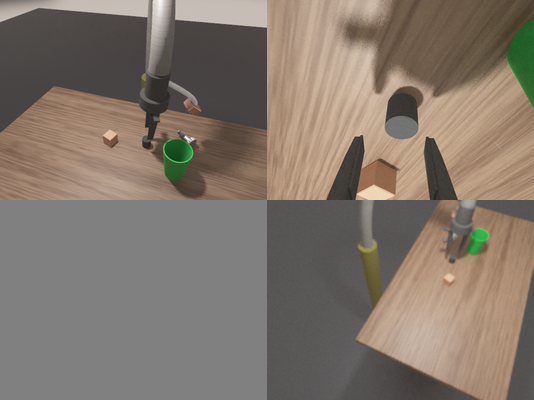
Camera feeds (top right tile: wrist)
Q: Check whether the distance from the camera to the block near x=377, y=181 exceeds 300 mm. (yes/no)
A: no
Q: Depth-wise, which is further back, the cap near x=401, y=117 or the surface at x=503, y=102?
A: the surface at x=503, y=102
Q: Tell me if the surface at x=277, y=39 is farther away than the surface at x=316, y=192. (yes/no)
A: no
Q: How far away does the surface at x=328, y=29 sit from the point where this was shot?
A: 144 mm
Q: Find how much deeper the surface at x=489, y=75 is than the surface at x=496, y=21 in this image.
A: 27 mm
